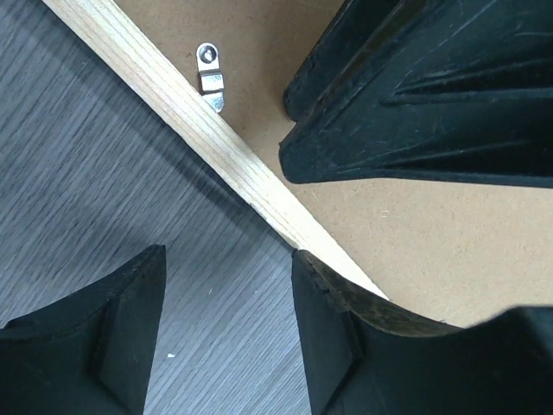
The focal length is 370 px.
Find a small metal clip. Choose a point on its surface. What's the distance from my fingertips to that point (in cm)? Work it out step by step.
Where the fingertips would meet: pixel (227, 254), depth ≈ 14.9 cm
Small metal clip: pixel (207, 54), depth ≈ 12.6 cm
Ahead = object depth - fingertip depth = 12.6 - 14.9 = -2.3 cm
Right of the fingertips ≈ -0.6 cm
Down from the fingertips ≈ -7.1 cm
Distance = sqrt(ahead^2 + right^2 + down^2) = sqrt((-2.3)^2 + (-0.6)^2 + (-7.1)^2) = 7.5 cm
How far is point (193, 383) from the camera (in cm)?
18.1
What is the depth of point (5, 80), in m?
0.120
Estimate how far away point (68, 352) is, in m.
0.063
